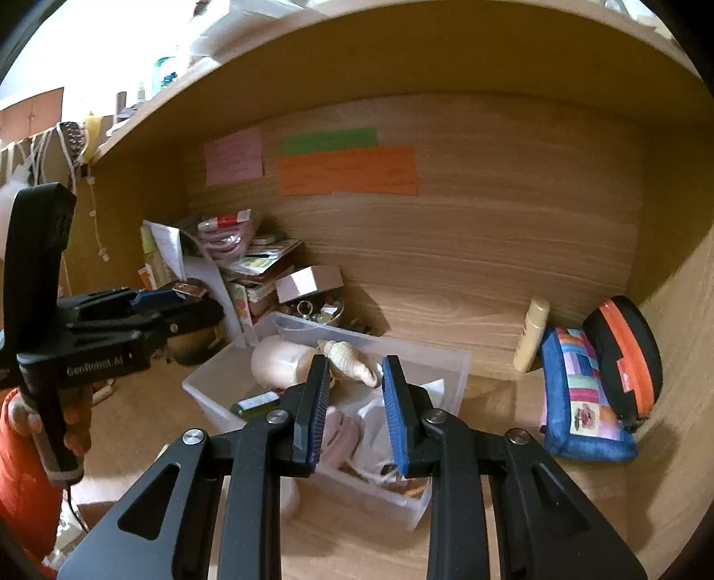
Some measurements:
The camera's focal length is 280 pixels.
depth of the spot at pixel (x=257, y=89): 18.8 cm.
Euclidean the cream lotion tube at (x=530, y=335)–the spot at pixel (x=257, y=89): 40.0 cm.
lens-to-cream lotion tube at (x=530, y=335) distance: 28.6 cm.
